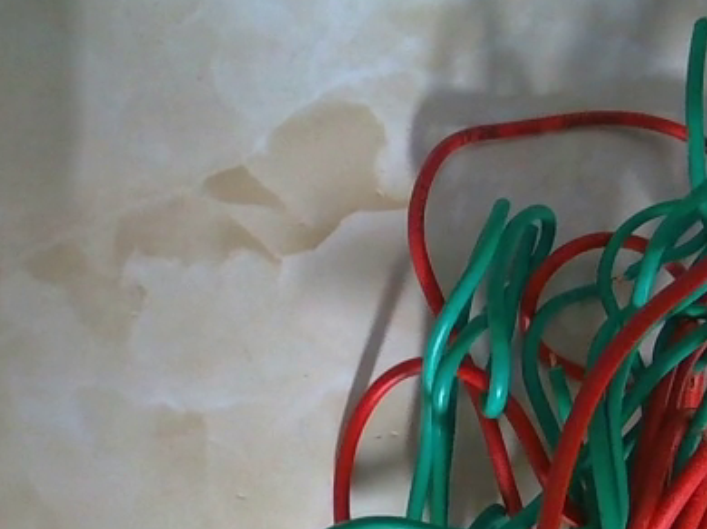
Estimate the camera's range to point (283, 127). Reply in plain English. The distance from the camera to point (283, 127) is 5.7 inches.
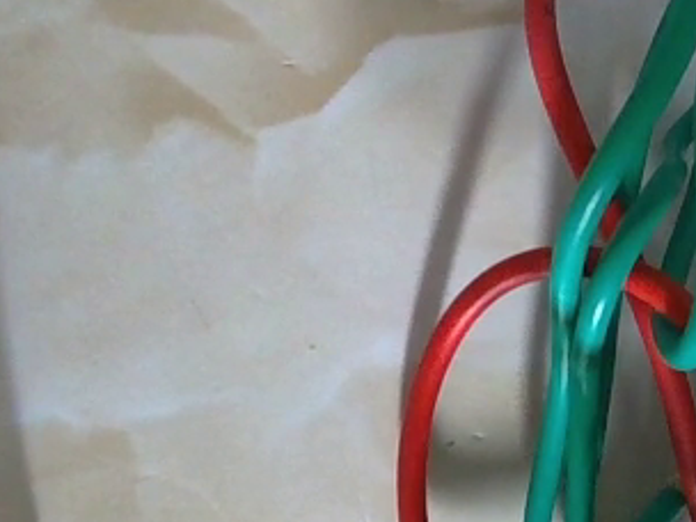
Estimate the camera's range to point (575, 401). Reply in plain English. The distance from the camera to point (575, 401) is 3.7 inches.
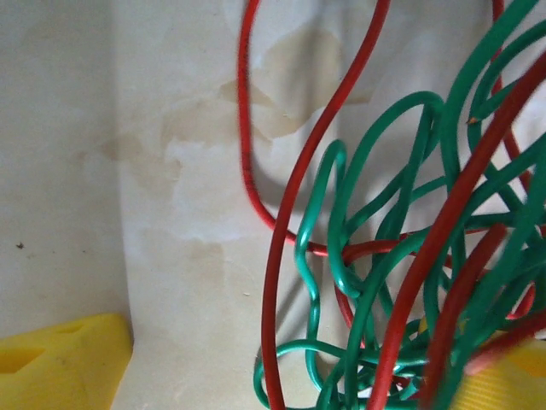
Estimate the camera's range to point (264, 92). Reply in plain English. The distance from the camera to point (264, 92) is 3.9 inches.
